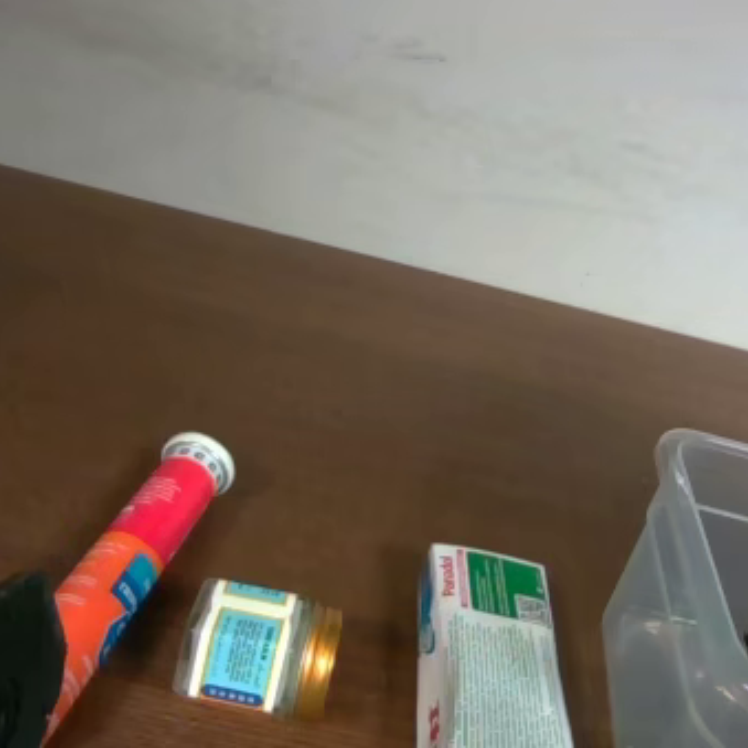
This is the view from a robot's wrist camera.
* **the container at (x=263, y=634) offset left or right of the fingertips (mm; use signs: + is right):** -50
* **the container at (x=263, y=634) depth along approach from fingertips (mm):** 102
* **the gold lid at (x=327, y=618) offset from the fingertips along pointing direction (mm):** 115
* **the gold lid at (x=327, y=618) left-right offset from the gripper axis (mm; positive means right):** -30
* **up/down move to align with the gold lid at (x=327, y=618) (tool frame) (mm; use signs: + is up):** -124
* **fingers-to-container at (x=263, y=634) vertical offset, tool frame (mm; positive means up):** -118
